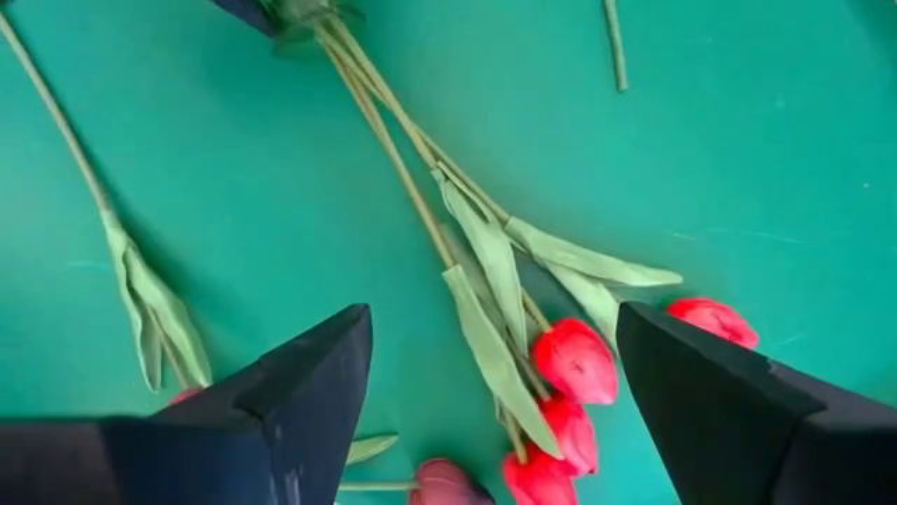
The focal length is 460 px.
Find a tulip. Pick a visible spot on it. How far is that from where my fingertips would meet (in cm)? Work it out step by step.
Where the fingertips would meet: pixel (490, 326), depth ≈ 10.9 cm
Tulip: pixel (702, 313), depth ≈ 23.2 cm
Forward = object depth - fingertip depth = 23.2 - 10.9 = 12.3 cm
Right of the fingertips ≈ 12.1 cm
Down from the fingertips ≈ 1.5 cm
Total distance = sqrt(forward^2 + right^2 + down^2) = sqrt(12.3^2 + 12.1^2 + 1.5^2) = 17.3 cm
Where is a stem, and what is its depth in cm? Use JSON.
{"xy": [624, 79], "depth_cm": 24.9}
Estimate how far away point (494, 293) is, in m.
0.238
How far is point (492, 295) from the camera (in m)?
0.240
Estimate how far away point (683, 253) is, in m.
0.253
